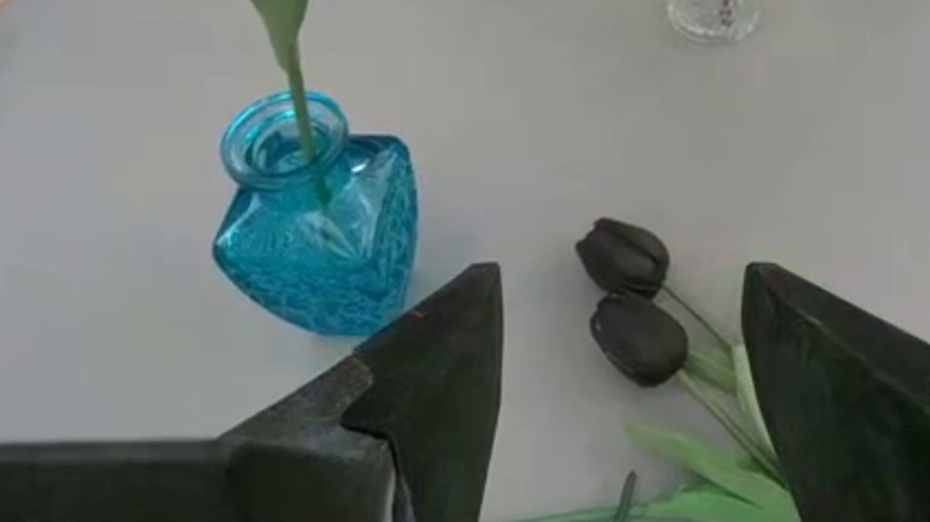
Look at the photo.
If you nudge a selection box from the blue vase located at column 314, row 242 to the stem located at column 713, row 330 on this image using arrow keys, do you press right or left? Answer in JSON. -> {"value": "right"}
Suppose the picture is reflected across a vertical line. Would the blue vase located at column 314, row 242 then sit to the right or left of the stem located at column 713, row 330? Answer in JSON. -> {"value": "right"}
